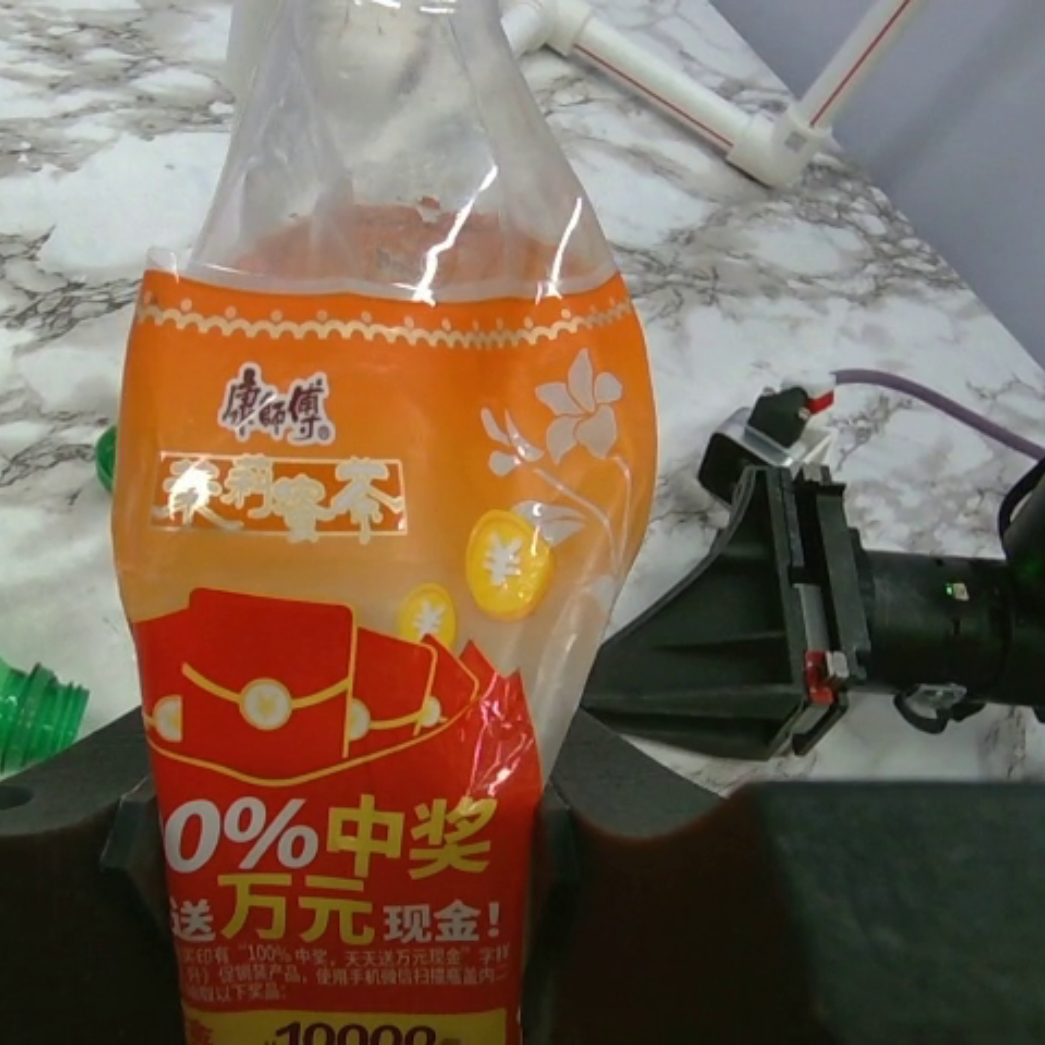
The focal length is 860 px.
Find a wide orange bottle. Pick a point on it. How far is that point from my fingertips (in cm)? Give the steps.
Where the fingertips would meet: at (373, 641), depth ≈ 14.9 cm
Wide orange bottle: at (388, 423), depth ≈ 7.6 cm
Forward = object depth − fingertip depth = 7.6 − 14.9 = -7.3 cm
Right of the fingertips ≈ 0.5 cm
Down from the fingertips ≈ -2.9 cm
Straight-line distance = √(forward² + right² + down²) = √((-7.3)² + 0.5² + (-2.9)²) = 7.9 cm
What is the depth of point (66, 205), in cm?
38.4
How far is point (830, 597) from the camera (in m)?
0.301
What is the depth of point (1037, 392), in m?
0.570
